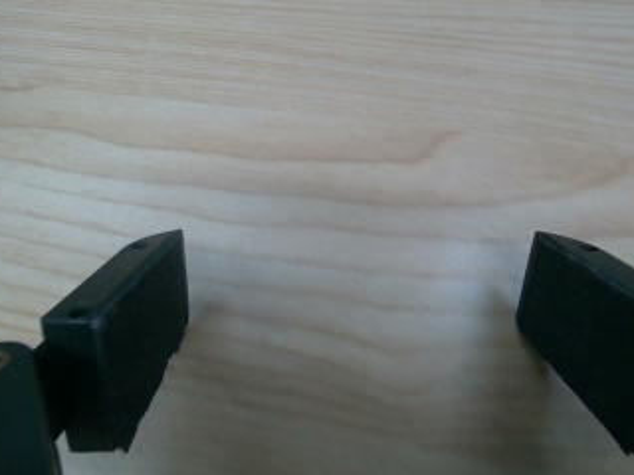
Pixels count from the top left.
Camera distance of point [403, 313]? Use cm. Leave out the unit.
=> 10.4
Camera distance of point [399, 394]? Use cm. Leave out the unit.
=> 9.5
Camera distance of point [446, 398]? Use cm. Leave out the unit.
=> 9.5
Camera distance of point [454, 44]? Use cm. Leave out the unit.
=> 14.4
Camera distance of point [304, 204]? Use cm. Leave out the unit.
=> 11.7
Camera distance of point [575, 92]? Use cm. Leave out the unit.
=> 13.4
